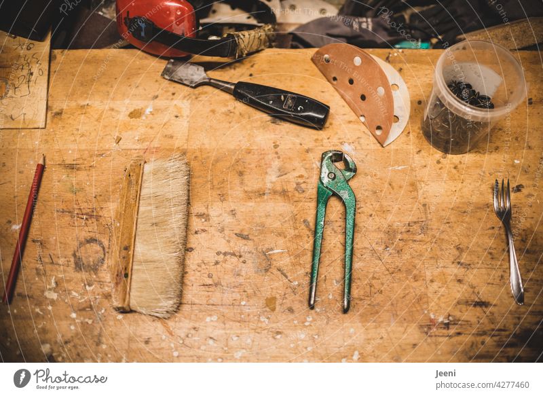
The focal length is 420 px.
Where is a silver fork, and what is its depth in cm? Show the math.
Position in the image: (506, 221)
Edges: (497, 180), (520, 303)
Span in pixels = √((520 − 497)² + (303 − 180)²) = 125 px
Actual span ≈ 16.7 cm
Distance = focal length × actual span ÷ span in pixels = 420 × 16.7 ÷ 125 = 56.1 cm
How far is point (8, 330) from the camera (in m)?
0.538
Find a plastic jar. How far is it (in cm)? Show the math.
Position in the image: (483, 79)
Edges: (436, 147), (502, 47)
Span in pixels = √((502 − 436)² + (147 − 47)²) = 120 px
Actual span ≈ 16.3 cm
Distance = focal length × actual span ÷ span in pixels = 420 × 16.3 ÷ 120 = 57.0 cm
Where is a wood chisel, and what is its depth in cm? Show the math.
Position in the image: (254, 95)
Edges: (165, 68), (326, 118)
Span in pixels = √((326 − 165)² + (118 − 68)²) = 169 px
Actual span ≈ 24.0 cm
Distance = focal length × actual span ÷ span in pixels = 420 × 24.0 ÷ 169 = 59.6 cm
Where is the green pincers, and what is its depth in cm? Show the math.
Position in the image: (347, 195)
Edges: (336, 150), (344, 312)
Span in pixels = √((344 − 336)² + (312 − 150)²) = 162 px
Actual span ≈ 21.7 cm
Distance = focal length × actual span ÷ span in pixels = 420 × 21.7 ÷ 162 = 56.3 cm
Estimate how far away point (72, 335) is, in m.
0.538
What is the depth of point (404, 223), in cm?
56.9
